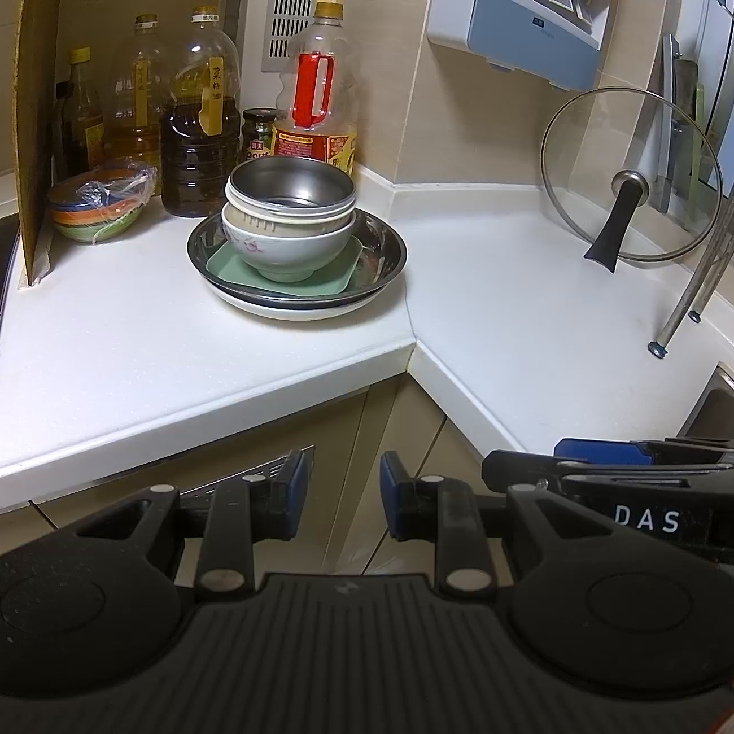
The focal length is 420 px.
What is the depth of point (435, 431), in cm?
43.8
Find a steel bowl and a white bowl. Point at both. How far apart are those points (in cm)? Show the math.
Steel bowl: pixel (279, 184), depth ≈ 38.7 cm
White bowl: pixel (279, 258), depth ≈ 35.4 cm
Gap in the image plane ≈ 8.5 cm
Depth gap = 38.7 − 35.4 = 3.3 cm
Straight-line distance = √(gap in the image plane² + depth gap²) = √(8.5² + 3.3²) = 9.1 cm
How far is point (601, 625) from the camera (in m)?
0.042
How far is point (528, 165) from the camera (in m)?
0.653
